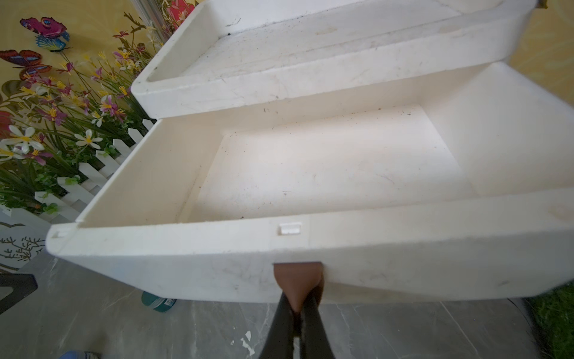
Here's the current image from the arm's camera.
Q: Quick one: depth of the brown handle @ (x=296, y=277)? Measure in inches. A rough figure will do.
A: 3 in.
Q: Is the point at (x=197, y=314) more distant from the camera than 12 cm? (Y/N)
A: Y.
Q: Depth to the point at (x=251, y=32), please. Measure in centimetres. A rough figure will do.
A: 23 cm.
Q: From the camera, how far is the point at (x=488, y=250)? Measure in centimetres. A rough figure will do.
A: 7 cm.
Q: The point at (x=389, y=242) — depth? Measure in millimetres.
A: 73 mm.
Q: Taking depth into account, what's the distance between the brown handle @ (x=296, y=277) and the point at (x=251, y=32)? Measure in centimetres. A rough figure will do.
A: 25 cm.
